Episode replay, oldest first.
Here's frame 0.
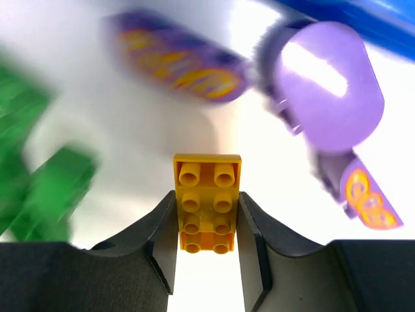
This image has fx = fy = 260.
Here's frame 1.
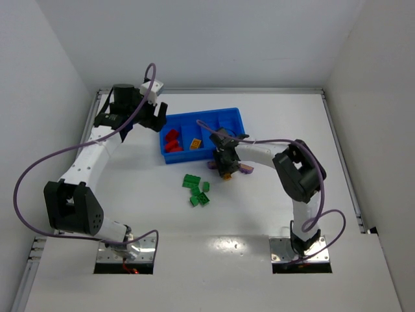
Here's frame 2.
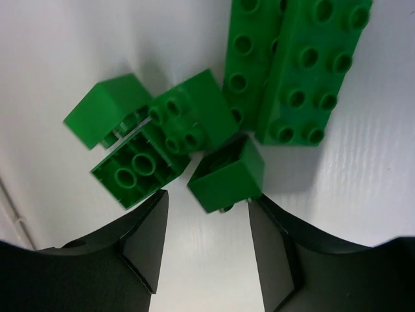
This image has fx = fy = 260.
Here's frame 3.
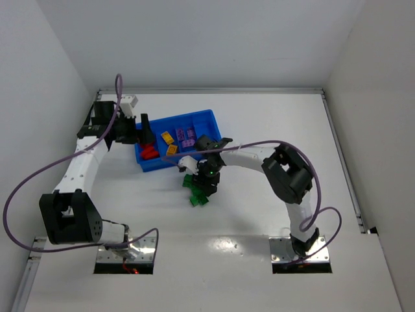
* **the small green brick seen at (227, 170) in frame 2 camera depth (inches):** 4.7
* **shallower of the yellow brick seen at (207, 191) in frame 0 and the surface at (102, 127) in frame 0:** yellow brick seen at (207, 191) in frame 0
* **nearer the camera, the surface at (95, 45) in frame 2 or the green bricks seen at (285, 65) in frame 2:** green bricks seen at (285, 65) in frame 2
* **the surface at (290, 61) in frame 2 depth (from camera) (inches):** 3.9
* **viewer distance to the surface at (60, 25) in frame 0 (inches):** 5.0
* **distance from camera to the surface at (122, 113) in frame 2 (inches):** 4.5
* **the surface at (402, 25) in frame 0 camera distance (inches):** 4.9
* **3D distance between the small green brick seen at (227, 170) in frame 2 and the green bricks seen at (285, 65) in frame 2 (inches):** 2.0
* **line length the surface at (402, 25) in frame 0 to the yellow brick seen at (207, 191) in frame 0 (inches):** 5.0
